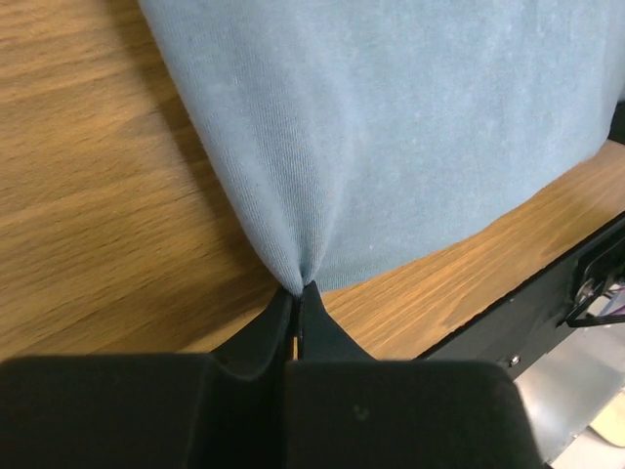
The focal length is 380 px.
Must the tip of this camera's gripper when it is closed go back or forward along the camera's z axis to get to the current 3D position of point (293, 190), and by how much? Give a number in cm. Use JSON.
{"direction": "back", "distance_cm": 2.7}

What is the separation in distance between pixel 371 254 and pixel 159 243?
0.275 feet

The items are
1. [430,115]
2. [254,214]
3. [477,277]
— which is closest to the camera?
[254,214]

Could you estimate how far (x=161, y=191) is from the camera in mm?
112

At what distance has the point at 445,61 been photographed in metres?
0.14

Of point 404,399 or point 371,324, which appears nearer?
point 404,399

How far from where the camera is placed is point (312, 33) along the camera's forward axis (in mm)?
110

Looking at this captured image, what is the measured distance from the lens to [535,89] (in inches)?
6.93

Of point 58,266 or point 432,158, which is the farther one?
point 432,158

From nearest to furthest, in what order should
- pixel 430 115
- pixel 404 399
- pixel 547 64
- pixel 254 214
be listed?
pixel 404 399 < pixel 254 214 < pixel 430 115 < pixel 547 64

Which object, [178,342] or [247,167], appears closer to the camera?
[247,167]

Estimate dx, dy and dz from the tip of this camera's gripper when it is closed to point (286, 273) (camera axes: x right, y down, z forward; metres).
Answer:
(-0.003, -0.007, -0.018)

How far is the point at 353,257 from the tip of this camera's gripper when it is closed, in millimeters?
26

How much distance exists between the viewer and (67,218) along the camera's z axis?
102mm

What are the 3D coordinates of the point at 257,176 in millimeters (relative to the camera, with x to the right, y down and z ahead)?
(-17, -19, 115)

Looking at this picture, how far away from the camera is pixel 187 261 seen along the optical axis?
12.7 centimetres

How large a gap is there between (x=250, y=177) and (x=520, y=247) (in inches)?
8.62

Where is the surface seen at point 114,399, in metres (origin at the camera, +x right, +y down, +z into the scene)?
(-0.017, 0.013, 0.032)

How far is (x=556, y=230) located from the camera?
28.3cm

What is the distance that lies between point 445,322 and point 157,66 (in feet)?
0.72

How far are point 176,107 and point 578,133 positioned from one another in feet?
0.70

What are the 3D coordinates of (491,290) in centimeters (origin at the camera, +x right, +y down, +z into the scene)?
(12.3, 3.6, 26.6)

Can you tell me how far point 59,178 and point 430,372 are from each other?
0.10m

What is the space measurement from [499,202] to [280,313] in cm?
14.3

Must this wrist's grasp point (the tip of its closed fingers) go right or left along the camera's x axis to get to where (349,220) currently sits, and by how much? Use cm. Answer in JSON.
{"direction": "right", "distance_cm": 1.9}

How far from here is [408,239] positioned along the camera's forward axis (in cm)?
17.0

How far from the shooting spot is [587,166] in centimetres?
26.7
